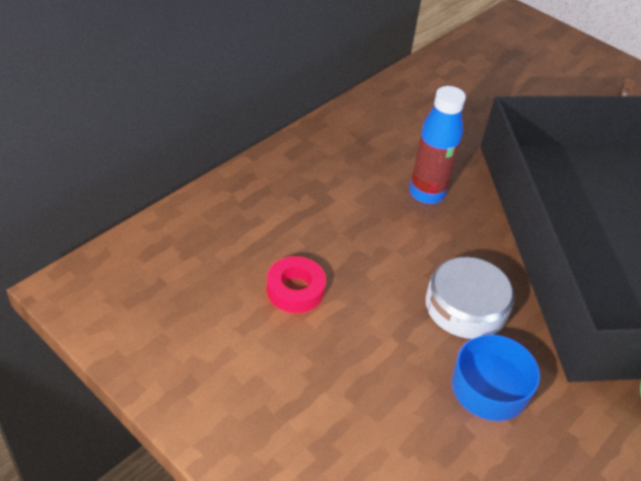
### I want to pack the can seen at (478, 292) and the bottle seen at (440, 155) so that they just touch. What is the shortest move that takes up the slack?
approximately 112 millimetres

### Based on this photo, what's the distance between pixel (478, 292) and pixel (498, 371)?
approximately 80 millimetres

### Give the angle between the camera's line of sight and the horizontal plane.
approximately 46 degrees

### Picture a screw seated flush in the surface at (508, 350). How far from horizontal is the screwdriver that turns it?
approximately 2 degrees

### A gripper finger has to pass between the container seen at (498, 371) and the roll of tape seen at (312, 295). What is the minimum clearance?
approximately 149 millimetres

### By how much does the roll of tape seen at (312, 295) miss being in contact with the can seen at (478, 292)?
approximately 105 millimetres

